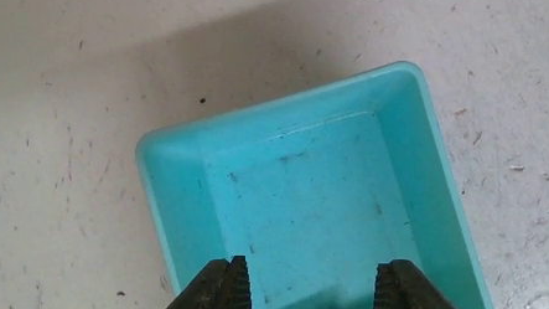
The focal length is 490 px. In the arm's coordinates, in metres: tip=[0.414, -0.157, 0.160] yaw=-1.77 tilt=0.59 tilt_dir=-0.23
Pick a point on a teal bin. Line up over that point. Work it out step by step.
Teal bin: pixel (325, 183)
Where the gripper would land: (312, 227)
Error right in the picture ≈ 0.006 m
Error up in the picture ≈ 0.022 m
Picture right, in the arm's axes = (cos(yaw), sin(yaw)) = (cos(-1.77), sin(-1.77)) = (-0.198, -0.980)
Picture up, in the arm's axes = (-sin(yaw), cos(yaw)) = (0.980, -0.198)
Move = error right × picture right + error up × picture up = 0.006 × (-0.198, -0.980) + 0.022 × (0.980, -0.198) = (0.020, -0.010) m
New position = tip + move = (0.414, -0.157) + (0.020, -0.010) = (0.434, -0.167) m
Length of the move = √(0.020² + (-0.010)²) = 0.022 m
Lined up before moving (within 0.02 m)? 0.022 ≥ 0.02, so no
